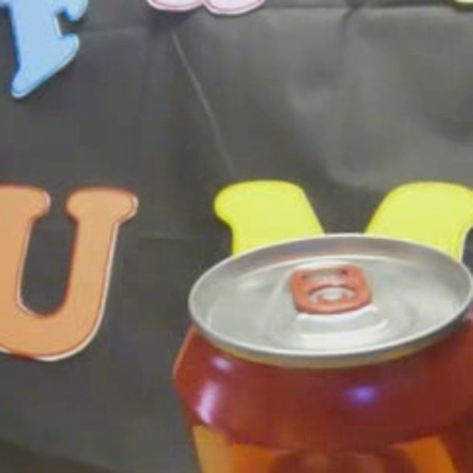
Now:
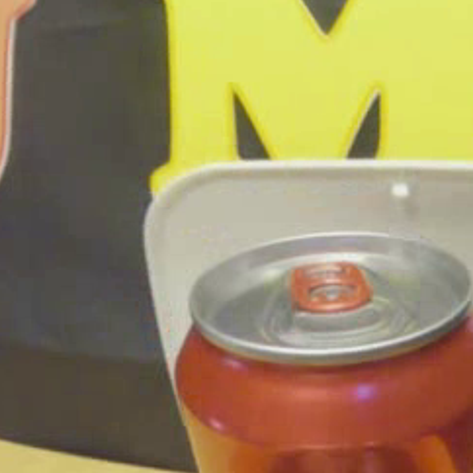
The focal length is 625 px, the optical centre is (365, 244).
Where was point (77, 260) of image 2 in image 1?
[140, 408]
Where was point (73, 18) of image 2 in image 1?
[162, 231]
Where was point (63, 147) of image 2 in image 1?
[144, 323]
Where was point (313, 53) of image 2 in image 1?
hidden
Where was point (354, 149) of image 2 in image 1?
hidden
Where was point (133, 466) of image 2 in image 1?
out of view
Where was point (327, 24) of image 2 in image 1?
hidden
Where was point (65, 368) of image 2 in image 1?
out of view
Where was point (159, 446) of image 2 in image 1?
out of view
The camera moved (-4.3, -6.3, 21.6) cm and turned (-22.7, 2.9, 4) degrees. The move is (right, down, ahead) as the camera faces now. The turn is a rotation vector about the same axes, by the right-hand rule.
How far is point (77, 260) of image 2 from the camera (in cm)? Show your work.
Match in image 1: (140, 408)
Lens distortion: too large to triangulate
Estimated depth ≈ 59.9 cm
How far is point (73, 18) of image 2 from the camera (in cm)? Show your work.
Match in image 1: (162, 231)
Lens distortion: too large to triangulate
Estimated depth ≈ 52.8 cm
